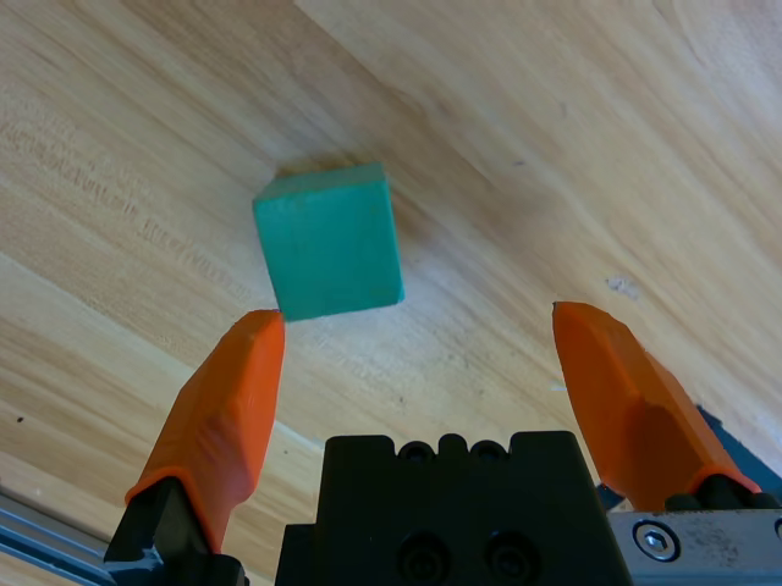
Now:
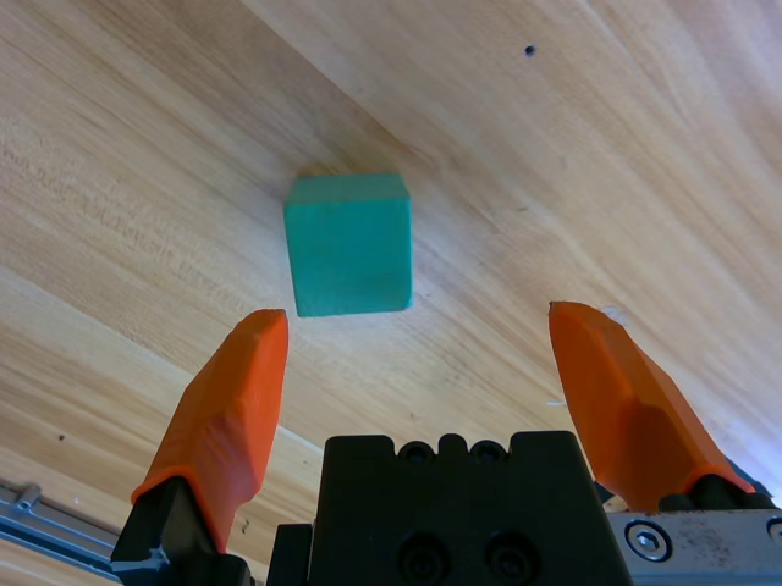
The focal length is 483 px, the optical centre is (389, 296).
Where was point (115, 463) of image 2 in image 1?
[79, 449]
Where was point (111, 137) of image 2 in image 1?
[68, 76]
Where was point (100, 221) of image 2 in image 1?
[58, 173]
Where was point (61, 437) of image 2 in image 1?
[20, 419]
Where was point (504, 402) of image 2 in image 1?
[503, 385]
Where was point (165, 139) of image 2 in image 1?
[126, 80]
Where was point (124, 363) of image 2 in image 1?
[86, 335]
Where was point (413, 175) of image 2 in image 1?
[398, 122]
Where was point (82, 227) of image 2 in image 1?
[38, 179]
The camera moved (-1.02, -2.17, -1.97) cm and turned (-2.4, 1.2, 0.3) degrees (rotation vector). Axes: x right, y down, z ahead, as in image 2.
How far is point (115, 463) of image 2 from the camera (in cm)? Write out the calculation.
In image 1: (79, 449)
Lens distortion: small
Without the rotation = (79, 449) rotated by (2.4, -1.2, -0.3) degrees = (69, 431)
Parallax in x = 69 - 115 = -46 px
Pixels from centre = 69 - 389 = -320 px
Depth = (focal length × move right - pixels from centre × move ahead) / parallax = (483 × (-1.02) - (-320) × (-1.97)) / (-46) = (-492.66 - 630.4) / (-46) = -1123.06 / (-46) = 24.4 cm
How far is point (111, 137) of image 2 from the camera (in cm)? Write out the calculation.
In image 1: (68, 76)
Lens distortion: small
Without the rotation = (68, 76) rotated by (2.4, -1.2, -0.3) degrees = (45, 49)
Parallax in y = 49 - 137 = -88 px
Pixels from centre = 49 - 296 = -247 px
Depth = (focal length × move down - pixels from centre × move ahead) / parallax = (483 × (-2.17) - (-247) × (-1.97)) / (-88) = (-1048.11 - 486.59) / (-88) = -1534.7 / (-88) = 17.4 cm
